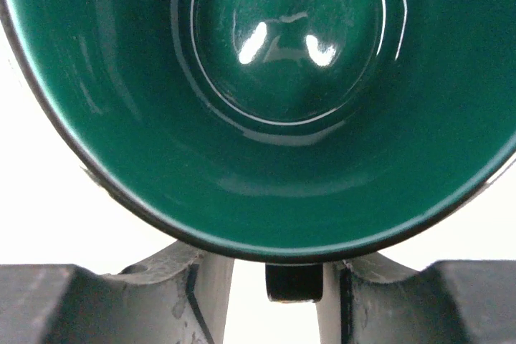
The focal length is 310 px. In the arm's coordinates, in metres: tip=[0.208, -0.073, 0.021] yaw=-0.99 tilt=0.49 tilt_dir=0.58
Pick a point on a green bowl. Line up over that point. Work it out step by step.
Green bowl: at (285, 107)
Spot straight below the gripper: (271, 199)
Gap right in the picture ≈ 0.007 m
Gap up in the picture ≈ 0.051 m
Picture right, in the arm's axes = (cos(yaw), sin(yaw)) = (cos(-0.99), sin(-0.99)) = (0.549, -0.836)
Picture up, in the arm's axes = (-sin(yaw), cos(yaw)) = (0.836, 0.549)
Move = gap right · picture right + gap up · picture up = 0.007 · (0.549, -0.836) + 0.051 · (0.836, 0.549) = (0.046, 0.022) m
New position = tip + move = (0.208, -0.073) + (0.046, 0.022) = (0.254, -0.051) m
Length of the move = √(0.046² + 0.022²) = 0.051 m
Lined up before the move (within 0.02 m)? 0.051 ≥ 0.02, so no
